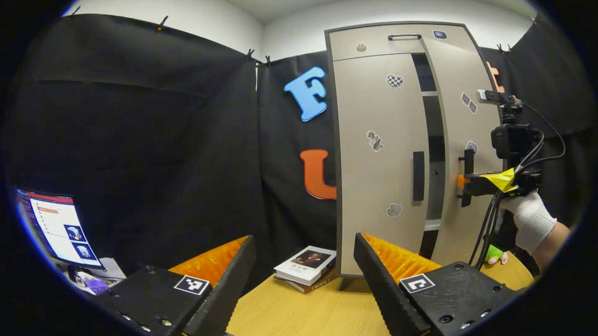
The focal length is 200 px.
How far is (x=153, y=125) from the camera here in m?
0.641

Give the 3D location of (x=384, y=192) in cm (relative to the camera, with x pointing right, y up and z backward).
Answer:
(23.5, -7.9, -50.2)

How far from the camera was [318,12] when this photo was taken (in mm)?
1267

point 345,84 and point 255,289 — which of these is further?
point 255,289

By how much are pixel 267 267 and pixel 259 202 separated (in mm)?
490

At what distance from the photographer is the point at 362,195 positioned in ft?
1.731

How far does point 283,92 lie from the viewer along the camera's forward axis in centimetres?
107.7

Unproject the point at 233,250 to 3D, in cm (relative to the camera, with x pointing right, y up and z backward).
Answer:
(-4.8, -7.0, -12.8)

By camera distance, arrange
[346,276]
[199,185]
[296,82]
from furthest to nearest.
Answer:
[296,82], [199,185], [346,276]

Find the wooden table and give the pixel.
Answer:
[317,321]

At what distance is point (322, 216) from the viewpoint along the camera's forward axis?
1044mm

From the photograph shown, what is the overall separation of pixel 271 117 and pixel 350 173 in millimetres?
724

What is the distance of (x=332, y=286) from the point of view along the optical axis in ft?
2.260

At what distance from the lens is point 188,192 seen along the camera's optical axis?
77.4 centimetres

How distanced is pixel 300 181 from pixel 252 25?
179.2cm

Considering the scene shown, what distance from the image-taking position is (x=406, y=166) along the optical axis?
47.0 cm

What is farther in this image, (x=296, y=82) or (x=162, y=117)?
(x=296, y=82)

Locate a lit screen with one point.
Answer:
(59,230)

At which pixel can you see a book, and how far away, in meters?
(305, 263), 0.757 meters

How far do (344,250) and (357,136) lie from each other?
408mm
